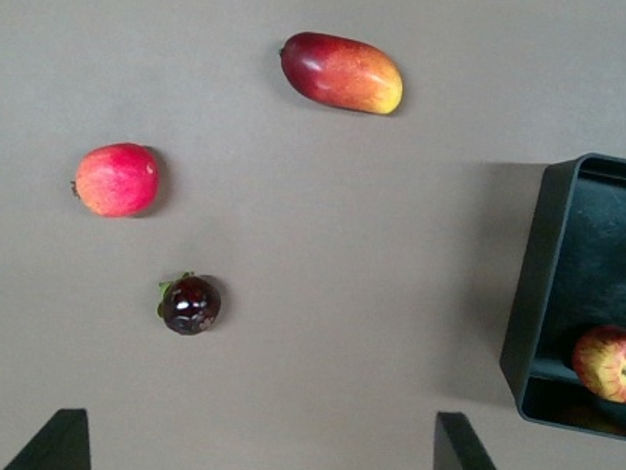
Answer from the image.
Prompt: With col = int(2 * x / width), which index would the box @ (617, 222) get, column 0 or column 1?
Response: column 1

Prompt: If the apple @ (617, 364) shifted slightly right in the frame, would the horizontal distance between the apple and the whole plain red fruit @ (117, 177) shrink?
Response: no

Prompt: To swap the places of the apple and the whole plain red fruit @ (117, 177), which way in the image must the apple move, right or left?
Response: left

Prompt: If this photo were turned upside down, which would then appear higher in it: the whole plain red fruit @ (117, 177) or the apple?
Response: the apple

